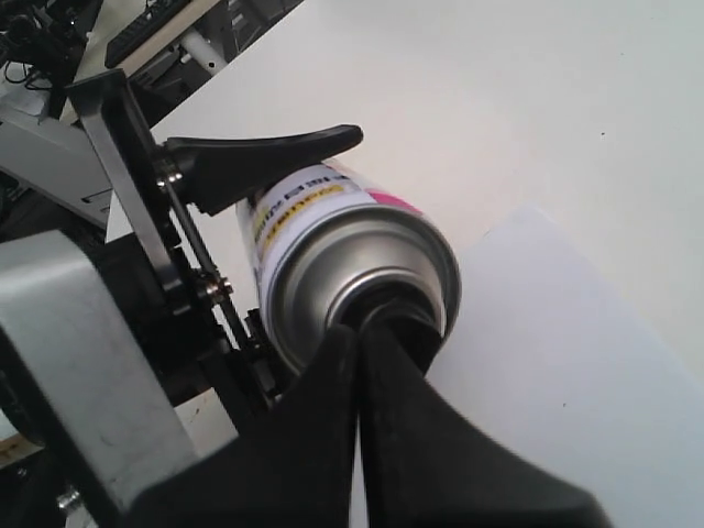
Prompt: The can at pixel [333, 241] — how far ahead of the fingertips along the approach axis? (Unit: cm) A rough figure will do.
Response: 4 centimetres or so.

